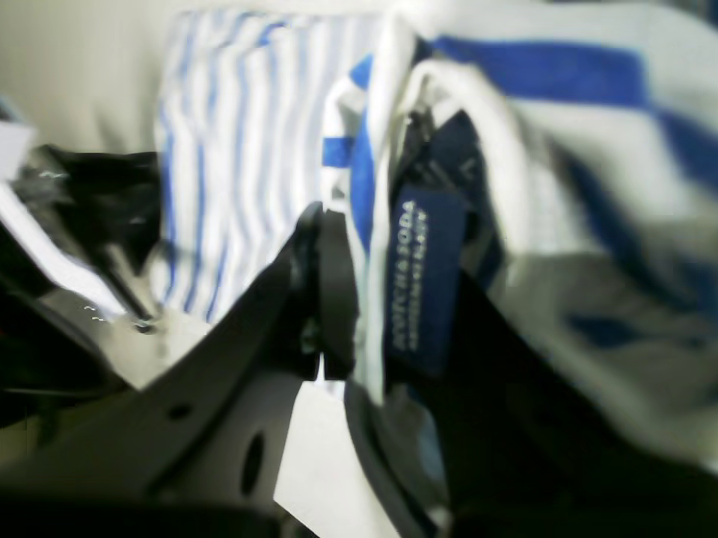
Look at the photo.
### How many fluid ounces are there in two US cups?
16 fluid ounces

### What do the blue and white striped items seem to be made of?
Soft fabric

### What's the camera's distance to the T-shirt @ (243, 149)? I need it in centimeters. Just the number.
27.6

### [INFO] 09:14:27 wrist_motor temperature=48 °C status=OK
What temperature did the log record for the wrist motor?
48 °C

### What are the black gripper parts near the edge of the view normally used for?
Grasping and holding things

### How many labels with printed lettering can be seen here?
There is one label with printed lettering.

